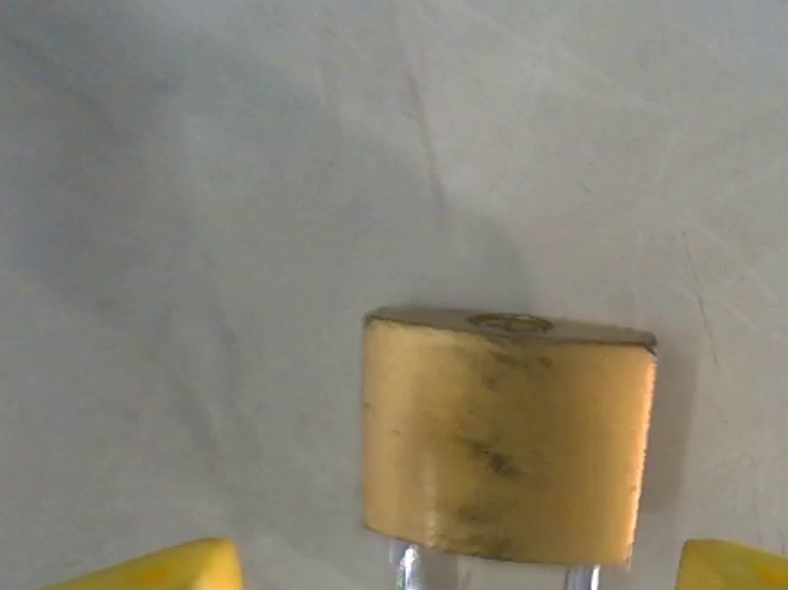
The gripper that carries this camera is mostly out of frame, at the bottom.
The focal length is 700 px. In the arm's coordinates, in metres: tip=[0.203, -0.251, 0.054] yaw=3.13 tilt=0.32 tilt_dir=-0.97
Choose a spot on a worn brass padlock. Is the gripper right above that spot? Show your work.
Worn brass padlock: pixel (506, 424)
Going straight down, the gripper lands at: (484, 507)
Error right in the image ≈ 0.004 m
Error up in the image ≈ 0.014 m
Image right, in the arm's axes = (cos(yaw), sin(yaw)) = (cos(3.13), sin(3.13)) = (-1.000, 0.012)
Image up, in the arm's axes = (-sin(yaw), cos(yaw)) = (-0.012, -1.000)
Move = error right × image right + error up × image up = 0.004 × (-1.000, 0.012) + 0.014 × (-0.012, -1.000) = (-0.004, -0.014) m
Goal = tip + move = (0.203, -0.251) + (-0.004, -0.014) = (0.199, -0.265) m
Length of the move = √((-0.004)² + (-0.014)²) = 0.015 m
Lined up (within 0.02 m)? 0.015 < 0.02, so yes
